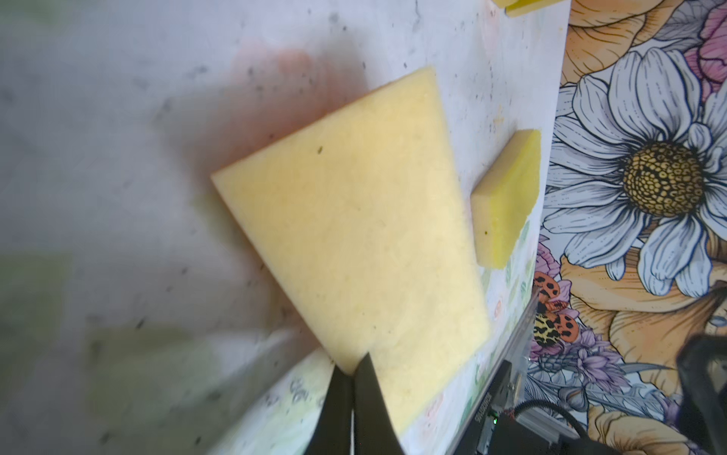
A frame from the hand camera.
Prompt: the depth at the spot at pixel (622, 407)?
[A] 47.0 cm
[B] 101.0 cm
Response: [A] 47.0 cm

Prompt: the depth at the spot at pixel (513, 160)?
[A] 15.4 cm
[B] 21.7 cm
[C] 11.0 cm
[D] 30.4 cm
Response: [B] 21.7 cm

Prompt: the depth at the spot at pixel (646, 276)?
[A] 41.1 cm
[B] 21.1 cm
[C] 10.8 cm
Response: [A] 41.1 cm

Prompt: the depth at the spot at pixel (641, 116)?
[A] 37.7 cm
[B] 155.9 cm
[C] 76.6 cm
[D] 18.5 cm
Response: [A] 37.7 cm

